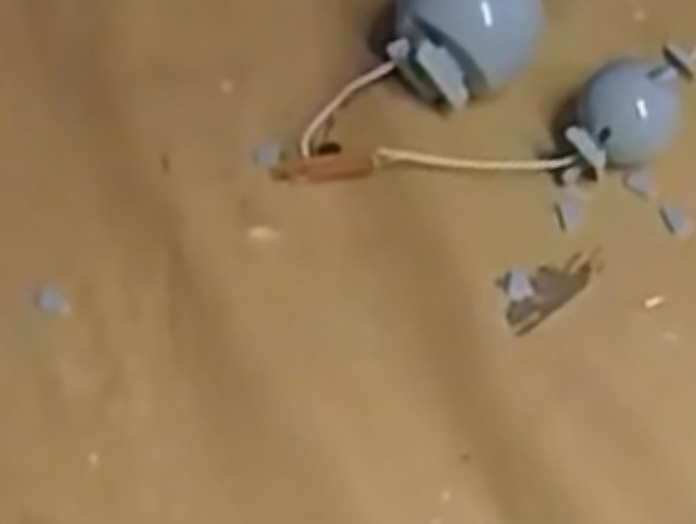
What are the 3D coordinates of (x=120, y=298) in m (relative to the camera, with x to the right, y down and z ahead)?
(-0.055, 0.009, 0.386)

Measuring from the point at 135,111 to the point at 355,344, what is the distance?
0.086 metres

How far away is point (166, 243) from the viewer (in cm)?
39.1

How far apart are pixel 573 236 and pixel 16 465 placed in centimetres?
14.1

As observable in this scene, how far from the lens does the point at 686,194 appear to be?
1.250ft

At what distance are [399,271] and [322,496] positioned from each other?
5.7 cm

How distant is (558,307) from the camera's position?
0.368 meters

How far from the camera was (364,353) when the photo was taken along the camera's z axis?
1.212 ft

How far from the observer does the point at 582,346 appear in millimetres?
363

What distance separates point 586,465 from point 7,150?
16.8 cm

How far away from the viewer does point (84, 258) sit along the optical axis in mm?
391

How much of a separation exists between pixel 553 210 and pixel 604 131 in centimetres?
2.4

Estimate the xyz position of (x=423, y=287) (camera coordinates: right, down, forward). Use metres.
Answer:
(0.018, 0.006, 0.372)

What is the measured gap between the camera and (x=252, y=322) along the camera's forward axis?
379 millimetres

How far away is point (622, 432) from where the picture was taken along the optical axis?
351 millimetres

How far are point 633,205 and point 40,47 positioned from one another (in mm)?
159

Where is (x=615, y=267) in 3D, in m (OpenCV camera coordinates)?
(0.064, 0.001, 0.374)

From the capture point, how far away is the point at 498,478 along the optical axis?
1.144ft
